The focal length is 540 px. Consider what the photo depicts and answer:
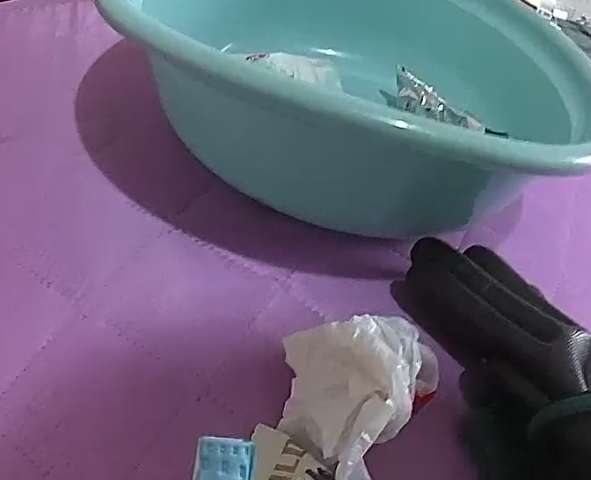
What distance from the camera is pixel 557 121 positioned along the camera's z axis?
0.926ft

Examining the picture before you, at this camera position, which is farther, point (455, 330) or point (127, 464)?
point (455, 330)

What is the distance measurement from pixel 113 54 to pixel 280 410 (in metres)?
0.272

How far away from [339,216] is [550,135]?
0.143 m

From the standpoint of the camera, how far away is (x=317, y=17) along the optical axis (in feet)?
1.207

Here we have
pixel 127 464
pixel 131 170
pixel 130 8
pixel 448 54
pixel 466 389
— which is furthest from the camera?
pixel 448 54

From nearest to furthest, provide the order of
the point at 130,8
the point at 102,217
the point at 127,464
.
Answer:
the point at 127,464 → the point at 130,8 → the point at 102,217

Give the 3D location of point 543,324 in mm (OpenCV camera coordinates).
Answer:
(104, 28, 210)

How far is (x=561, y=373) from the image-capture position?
19.0 cm

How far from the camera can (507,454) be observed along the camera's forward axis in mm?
191

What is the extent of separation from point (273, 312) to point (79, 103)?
18.0 centimetres

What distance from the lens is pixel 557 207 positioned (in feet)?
1.078

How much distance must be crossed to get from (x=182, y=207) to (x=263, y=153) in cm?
6.0

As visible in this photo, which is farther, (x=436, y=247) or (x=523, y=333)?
(x=436, y=247)

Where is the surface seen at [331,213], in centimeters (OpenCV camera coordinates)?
(1.6, -1.2, 23.9)

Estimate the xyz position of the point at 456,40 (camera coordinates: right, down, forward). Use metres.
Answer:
(0.114, -0.146, 0.354)

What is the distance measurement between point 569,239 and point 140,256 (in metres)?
0.251

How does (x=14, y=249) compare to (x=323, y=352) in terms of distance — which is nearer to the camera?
(x=323, y=352)

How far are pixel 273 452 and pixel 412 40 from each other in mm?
307

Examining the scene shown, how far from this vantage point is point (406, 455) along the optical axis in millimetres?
195

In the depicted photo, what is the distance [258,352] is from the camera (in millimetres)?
211

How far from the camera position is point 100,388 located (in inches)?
7.28

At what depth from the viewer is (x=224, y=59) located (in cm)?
17.6
